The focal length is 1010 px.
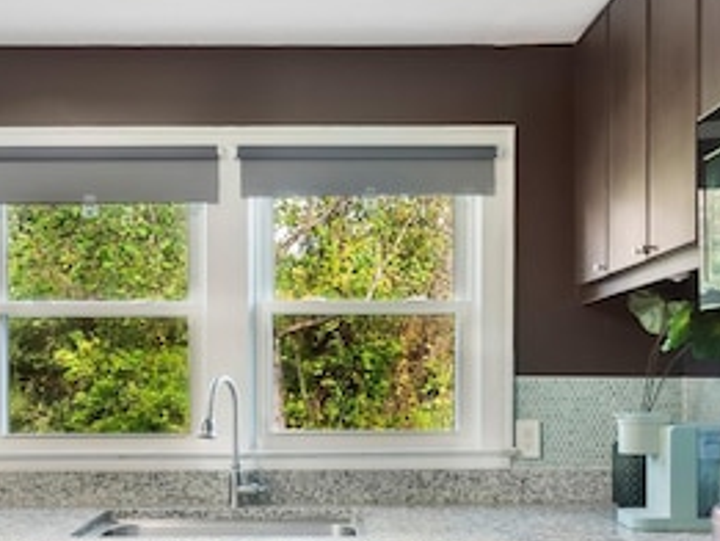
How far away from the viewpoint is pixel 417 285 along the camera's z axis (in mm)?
3251

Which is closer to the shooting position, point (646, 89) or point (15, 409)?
point (646, 89)

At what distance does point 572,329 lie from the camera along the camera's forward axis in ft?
10.5

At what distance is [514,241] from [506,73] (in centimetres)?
52

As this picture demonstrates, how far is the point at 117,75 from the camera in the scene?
126 inches

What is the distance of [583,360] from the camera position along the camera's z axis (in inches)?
125

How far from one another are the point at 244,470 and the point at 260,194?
85 cm

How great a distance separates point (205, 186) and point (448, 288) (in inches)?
32.7

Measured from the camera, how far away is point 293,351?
126 inches

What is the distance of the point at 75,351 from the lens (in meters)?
3.20

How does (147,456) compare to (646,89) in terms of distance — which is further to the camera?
(147,456)

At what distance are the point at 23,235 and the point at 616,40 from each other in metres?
1.88

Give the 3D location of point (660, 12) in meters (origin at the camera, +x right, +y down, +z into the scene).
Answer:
(0.70, -0.59, 2.45)

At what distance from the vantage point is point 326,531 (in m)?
2.74

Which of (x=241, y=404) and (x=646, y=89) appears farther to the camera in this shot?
(x=241, y=404)

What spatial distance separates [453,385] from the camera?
3.21m

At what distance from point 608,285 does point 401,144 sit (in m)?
0.78

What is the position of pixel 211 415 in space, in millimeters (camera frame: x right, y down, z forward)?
(-461, 452, 3068)

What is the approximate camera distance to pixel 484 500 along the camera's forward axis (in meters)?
3.06

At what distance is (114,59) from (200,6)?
448 millimetres

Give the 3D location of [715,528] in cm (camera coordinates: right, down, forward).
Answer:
(79, 57, 219)
